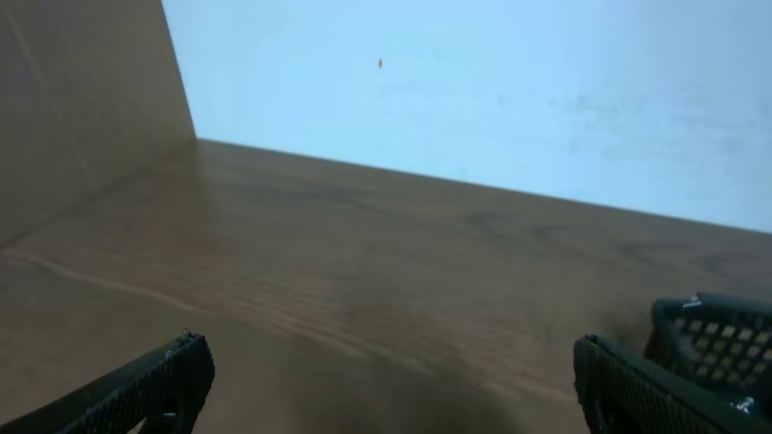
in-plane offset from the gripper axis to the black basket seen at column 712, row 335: 0.26 m to the right; 0.15 m down.
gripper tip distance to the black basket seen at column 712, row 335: 0.34 m.
